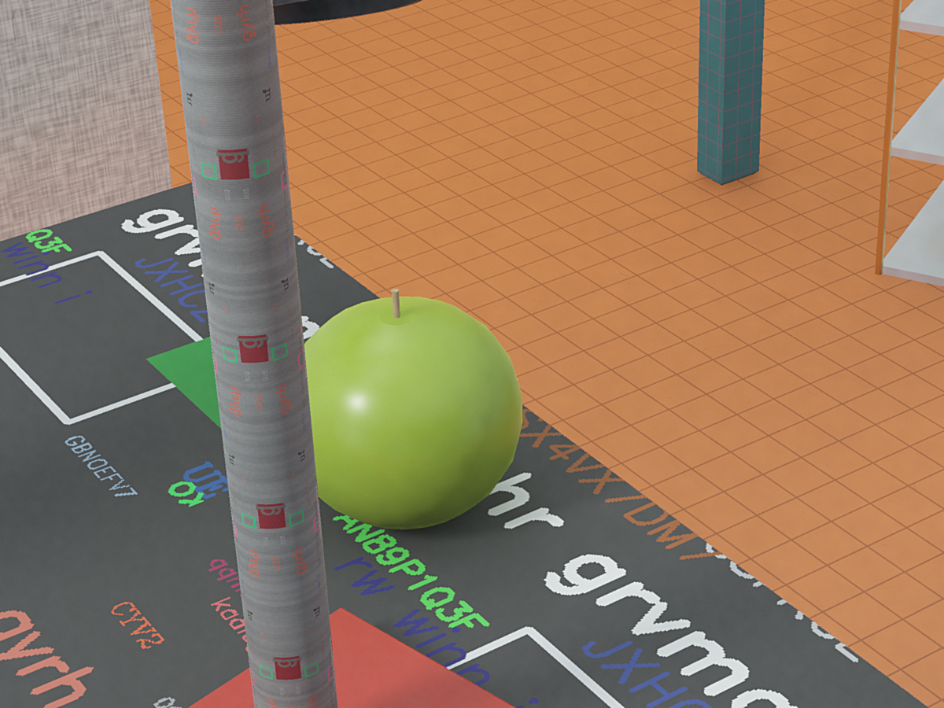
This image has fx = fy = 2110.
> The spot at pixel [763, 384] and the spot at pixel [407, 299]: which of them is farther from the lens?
The spot at pixel [763, 384].
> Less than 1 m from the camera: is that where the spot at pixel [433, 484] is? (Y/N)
Y.
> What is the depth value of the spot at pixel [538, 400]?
Approx. 2.11 m.
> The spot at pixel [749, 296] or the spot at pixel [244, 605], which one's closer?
The spot at pixel [244, 605].
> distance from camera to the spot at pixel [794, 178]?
Approx. 2.52 m.
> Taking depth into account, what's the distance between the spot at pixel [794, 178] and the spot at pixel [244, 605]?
Approx. 2.00 m.
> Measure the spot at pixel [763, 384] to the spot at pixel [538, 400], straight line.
Approx. 0.23 m.
